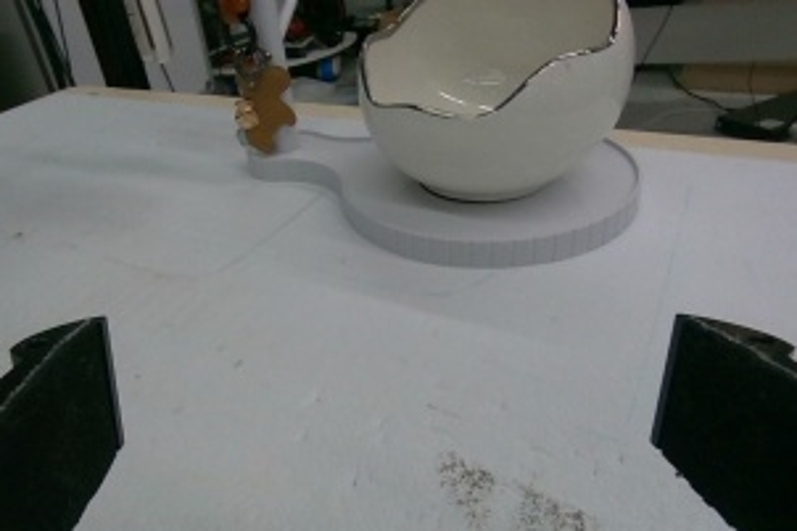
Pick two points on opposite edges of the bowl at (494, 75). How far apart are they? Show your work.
True size: about 12.5 cm
Edge pixels: (360, 100), (624, 100)
Size in pixels = 624 - 360 = 264 px
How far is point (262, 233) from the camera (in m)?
0.340
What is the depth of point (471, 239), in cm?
28.0
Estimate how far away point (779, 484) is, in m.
0.071
